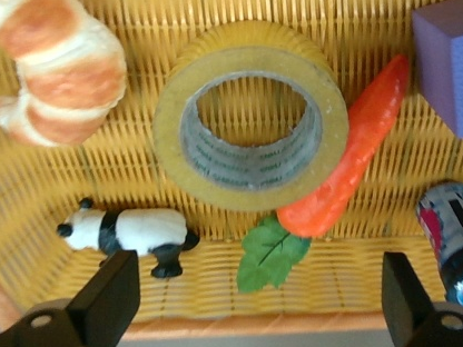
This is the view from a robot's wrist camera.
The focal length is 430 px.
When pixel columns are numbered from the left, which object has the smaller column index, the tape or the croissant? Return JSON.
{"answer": "the croissant"}
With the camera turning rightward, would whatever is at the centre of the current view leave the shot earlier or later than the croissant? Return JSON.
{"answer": "later"}
